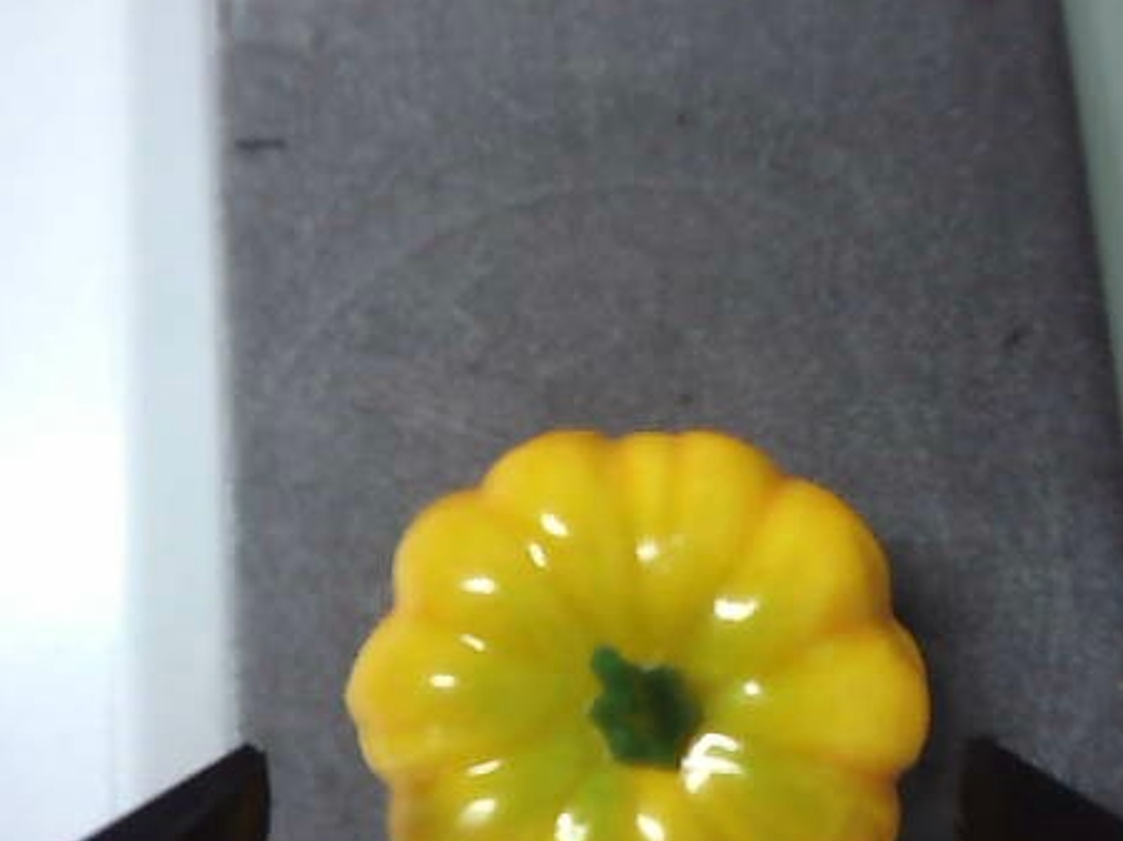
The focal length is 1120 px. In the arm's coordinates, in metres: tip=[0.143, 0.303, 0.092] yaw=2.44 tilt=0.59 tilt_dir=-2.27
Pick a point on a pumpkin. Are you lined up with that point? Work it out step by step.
Pumpkin: pixel (642, 709)
Going straight down, the gripper lands at: (622, 779)
Offset right in the image ≈ 0.002 m
Offset up in the image ≈ 0.008 m
Image right, in the arm's axes = (cos(yaw), sin(yaw)) = (cos(2.44), sin(2.44)) = (-0.764, 0.645)
Image up, in the arm's axes = (-sin(yaw), cos(yaw)) = (-0.645, -0.764)
Move = offset right * image right + offset up * image up = 0.002 * (-0.764, 0.645) + 0.008 * (-0.645, -0.764) = (-0.007, -0.005) m
Goal = tip + move = (0.143, 0.303) + (-0.007, -0.005) = (0.136, 0.298) m
Distance to move = sqrt((-0.007)^2 + (-0.005)^2) = 0.009 m
Lined up (within 0.02 m)? 0.009 < 0.02, so yes
